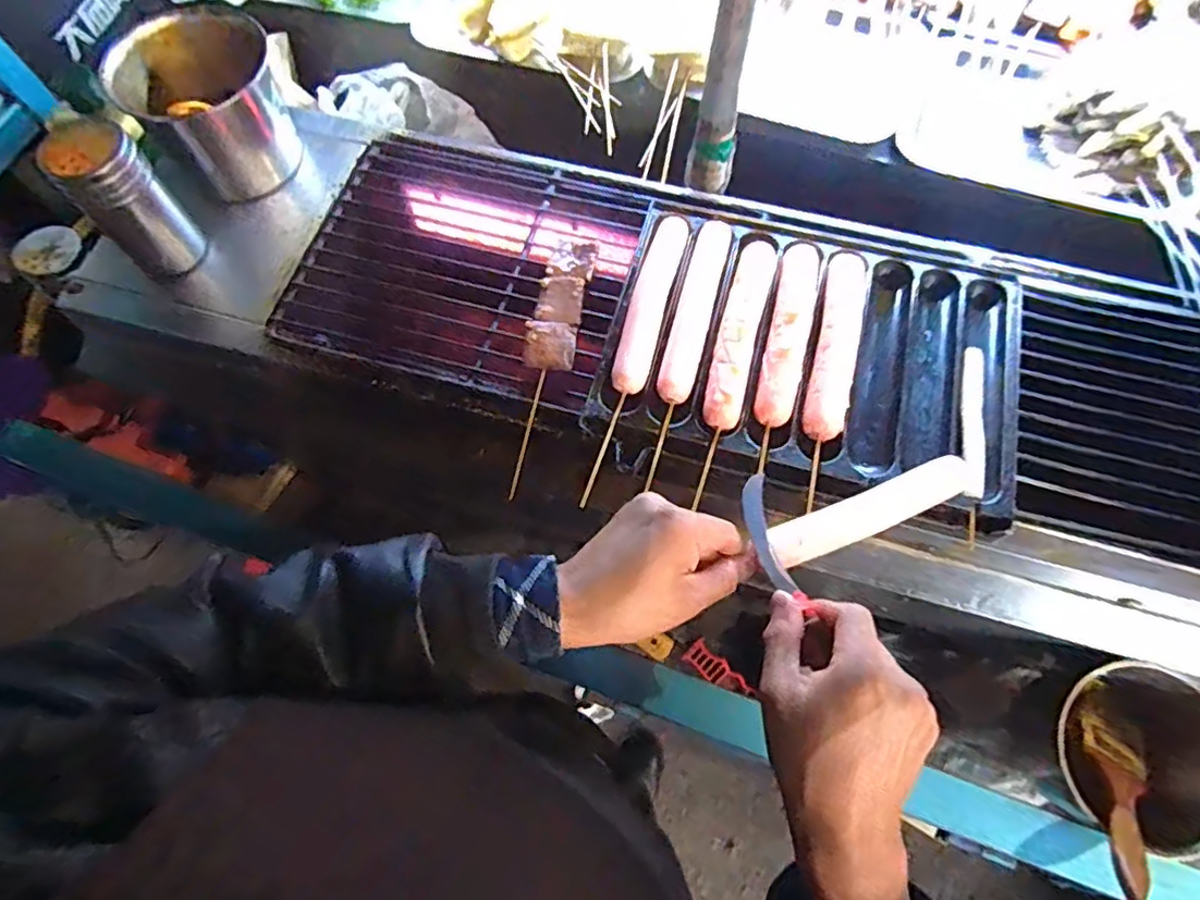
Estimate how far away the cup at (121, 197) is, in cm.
53.9
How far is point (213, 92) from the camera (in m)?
0.524
